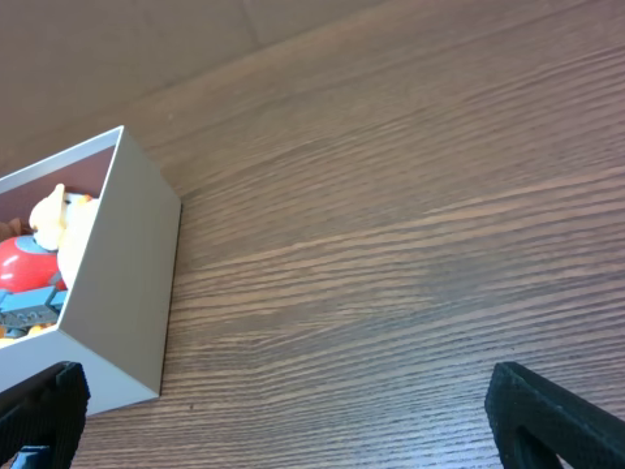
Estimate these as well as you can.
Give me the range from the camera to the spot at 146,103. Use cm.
58.5
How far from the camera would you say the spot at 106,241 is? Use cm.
25.6
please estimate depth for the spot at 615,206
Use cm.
25.2
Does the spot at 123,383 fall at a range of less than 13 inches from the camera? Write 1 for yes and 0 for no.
1
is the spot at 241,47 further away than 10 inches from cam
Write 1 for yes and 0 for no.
1
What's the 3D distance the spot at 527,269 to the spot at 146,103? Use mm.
535
